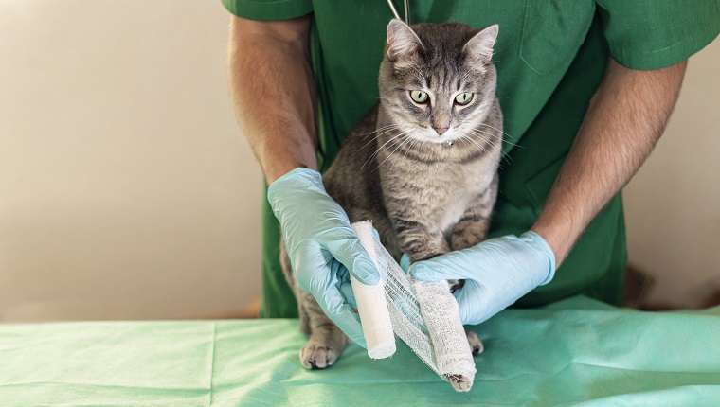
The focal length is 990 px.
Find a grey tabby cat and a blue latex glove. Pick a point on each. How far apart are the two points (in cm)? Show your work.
Grey tabby cat: pixel (418, 159), depth ≈ 86.7 cm
Blue latex glove: pixel (322, 246), depth ≈ 80.6 cm
Difference across the image ≈ 11.0 cm
Depth difference = 86.7 - 80.6 = 6.1 cm
Distance = √(difference across the image² + depth difference²) = √(11.0² + 6.1²) = 12.6 cm
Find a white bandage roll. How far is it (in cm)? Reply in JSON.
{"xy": [373, 301], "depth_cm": 75.3}
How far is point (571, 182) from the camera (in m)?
0.89
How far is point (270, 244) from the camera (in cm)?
103.7
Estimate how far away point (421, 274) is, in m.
0.79
